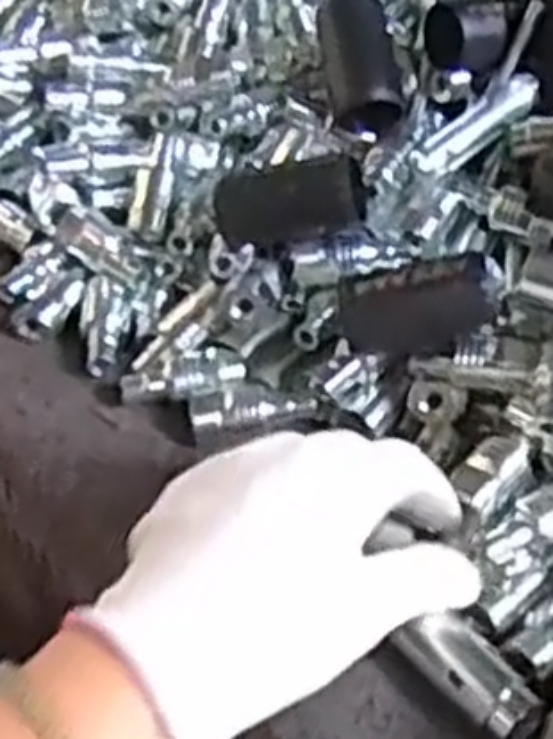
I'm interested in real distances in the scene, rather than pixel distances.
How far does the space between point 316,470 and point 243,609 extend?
49 mm

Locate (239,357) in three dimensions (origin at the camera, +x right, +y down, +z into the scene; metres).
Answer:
(-0.015, -0.006, 0.538)

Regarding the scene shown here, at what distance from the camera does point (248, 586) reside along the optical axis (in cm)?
38.8

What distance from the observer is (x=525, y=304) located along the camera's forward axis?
0.498 meters

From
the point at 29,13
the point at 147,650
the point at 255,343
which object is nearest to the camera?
the point at 147,650

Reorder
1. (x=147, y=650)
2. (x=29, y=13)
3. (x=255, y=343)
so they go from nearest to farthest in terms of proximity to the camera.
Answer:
(x=147, y=650) < (x=255, y=343) < (x=29, y=13)

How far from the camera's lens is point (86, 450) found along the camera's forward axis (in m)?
0.516

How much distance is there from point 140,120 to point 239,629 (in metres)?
0.314

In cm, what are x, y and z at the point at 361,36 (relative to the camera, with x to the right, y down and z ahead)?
(3.9, -15.6, 55.6)

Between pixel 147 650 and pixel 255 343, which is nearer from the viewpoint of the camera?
pixel 147 650

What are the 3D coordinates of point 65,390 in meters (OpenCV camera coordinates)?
(-0.091, 0.008, 0.546)

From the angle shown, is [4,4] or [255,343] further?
[4,4]

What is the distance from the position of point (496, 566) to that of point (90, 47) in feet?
1.179

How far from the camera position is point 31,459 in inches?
20.48

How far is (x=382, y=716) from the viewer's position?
42.9 cm

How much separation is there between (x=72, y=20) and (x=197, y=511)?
34.4 cm

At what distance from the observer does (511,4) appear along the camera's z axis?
54.7 centimetres

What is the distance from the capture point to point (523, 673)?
1.386 ft

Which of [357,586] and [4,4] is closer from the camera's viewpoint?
[357,586]

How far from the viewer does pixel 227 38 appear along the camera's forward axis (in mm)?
611

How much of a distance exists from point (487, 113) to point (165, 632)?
0.295m

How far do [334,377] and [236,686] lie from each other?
6.26 inches

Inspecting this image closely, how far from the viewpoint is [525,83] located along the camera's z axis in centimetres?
56.1
